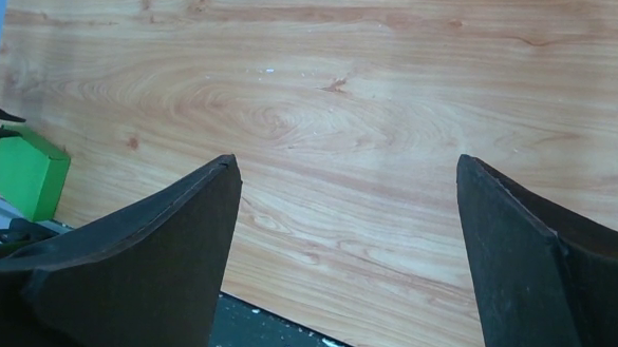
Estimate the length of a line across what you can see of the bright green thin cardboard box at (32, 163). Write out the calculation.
Actual size ≈ 9.3 cm
Endpoints: (11, 204), (45, 140)
Size in pixels = √((45 - 11)² + (204 - 140)²) = 72 px
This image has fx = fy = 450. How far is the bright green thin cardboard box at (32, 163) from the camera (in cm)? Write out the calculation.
Depth = focal length × actual size / size in pixels = 450 × 9.3 / 72 = 58.1 cm
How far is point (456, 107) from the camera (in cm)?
33.7
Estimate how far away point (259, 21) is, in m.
0.44
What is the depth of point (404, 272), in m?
0.34
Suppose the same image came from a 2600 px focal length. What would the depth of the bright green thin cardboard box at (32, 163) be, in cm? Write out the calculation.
Depth = focal length × actual size / size in pixels = 2600 × 9.3 / 72 = 335.8 cm
